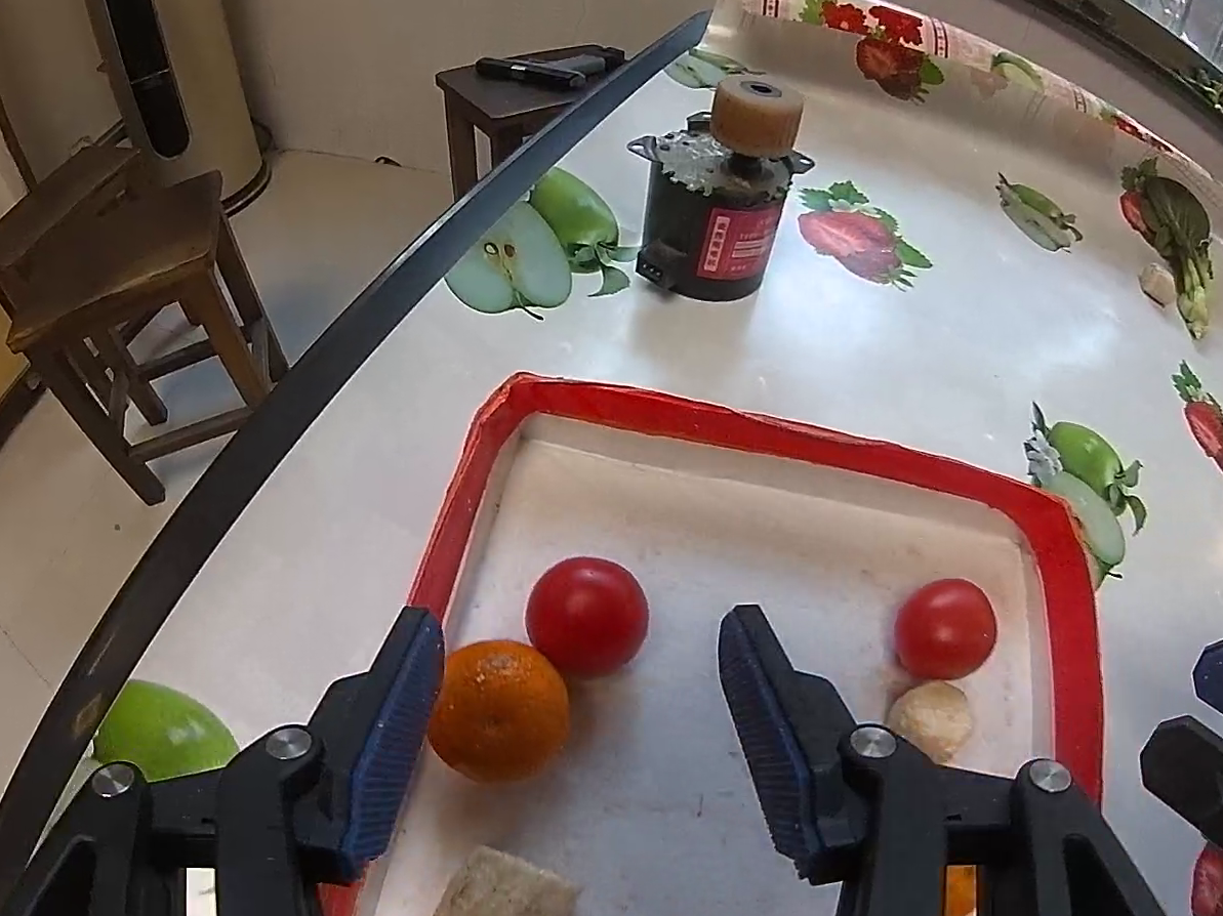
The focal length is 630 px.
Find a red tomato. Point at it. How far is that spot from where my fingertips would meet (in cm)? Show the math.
Where the fingertips would meet: pixel (578, 622), depth ~ 13.1 cm
Red tomato: pixel (585, 610), depth ~ 15.1 cm
Ahead = object depth - fingertip depth = 15.1 - 13.1 = 2.0 cm
Right of the fingertips ~ 0.2 cm
Down from the fingertips ~ 0.2 cm
Distance = sqrt(ahead**2 + right**2 + down**2) = sqrt(2.0**2 + 0.2**2 + 0.2**2) = 2.0 cm
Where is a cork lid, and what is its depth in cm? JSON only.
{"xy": [756, 115], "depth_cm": 19.5}
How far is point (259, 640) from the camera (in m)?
0.16
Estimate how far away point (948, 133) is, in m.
0.39
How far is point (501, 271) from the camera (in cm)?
23.9
